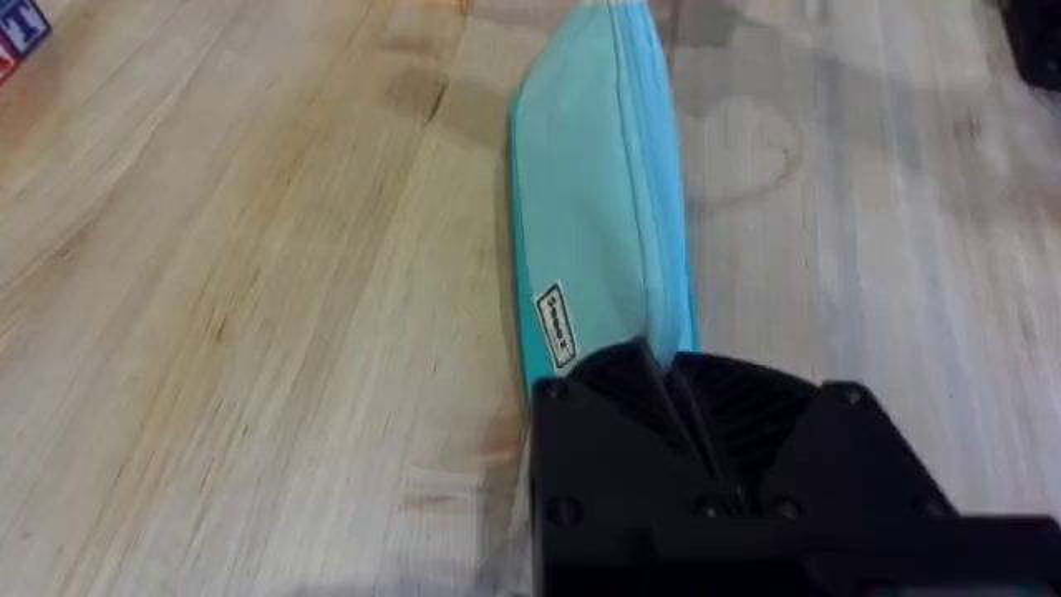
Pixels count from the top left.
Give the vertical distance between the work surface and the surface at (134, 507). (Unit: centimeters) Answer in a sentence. It's 0.0cm up.
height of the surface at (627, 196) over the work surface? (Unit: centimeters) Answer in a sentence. It's 10.4cm up.
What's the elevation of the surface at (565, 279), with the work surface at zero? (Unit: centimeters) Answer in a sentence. It's 6.8cm up.
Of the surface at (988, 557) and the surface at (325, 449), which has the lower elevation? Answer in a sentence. The surface at (325, 449) is lower.
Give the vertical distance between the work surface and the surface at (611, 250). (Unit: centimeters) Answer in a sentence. Its height is 9.4cm.
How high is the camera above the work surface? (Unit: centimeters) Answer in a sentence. The camera is at 26.1cm.
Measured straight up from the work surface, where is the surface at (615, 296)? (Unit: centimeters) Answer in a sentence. It's 9.1cm up.
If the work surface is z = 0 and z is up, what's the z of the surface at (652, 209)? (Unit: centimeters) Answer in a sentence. Its height is 10.9cm.
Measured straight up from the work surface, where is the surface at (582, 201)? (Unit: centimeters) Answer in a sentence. It's 8.4cm up.
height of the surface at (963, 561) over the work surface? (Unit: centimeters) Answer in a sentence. Its height is 19.0cm.
